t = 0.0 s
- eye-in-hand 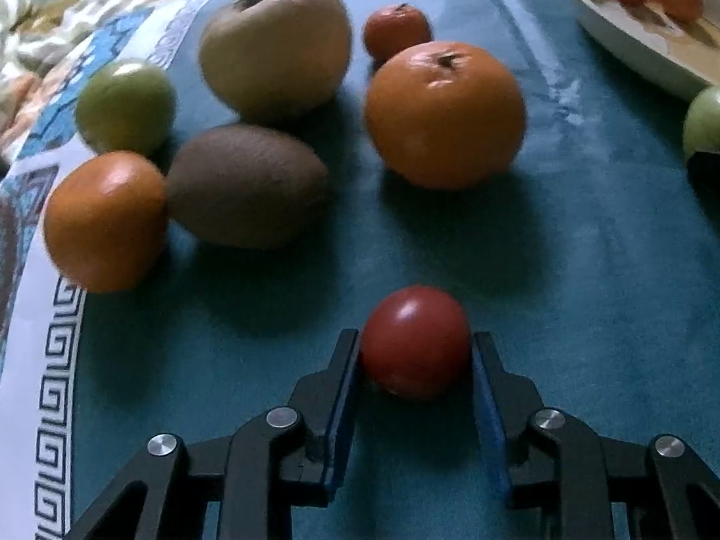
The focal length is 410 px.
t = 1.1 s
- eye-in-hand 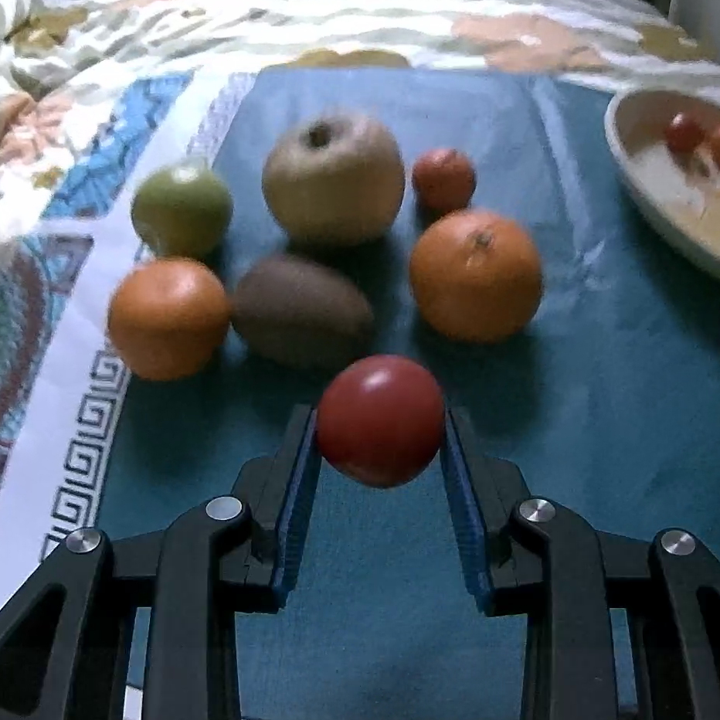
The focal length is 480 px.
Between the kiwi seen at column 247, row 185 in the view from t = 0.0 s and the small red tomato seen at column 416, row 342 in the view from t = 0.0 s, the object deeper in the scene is the kiwi.
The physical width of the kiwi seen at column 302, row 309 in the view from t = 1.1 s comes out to 6.3 centimeters.
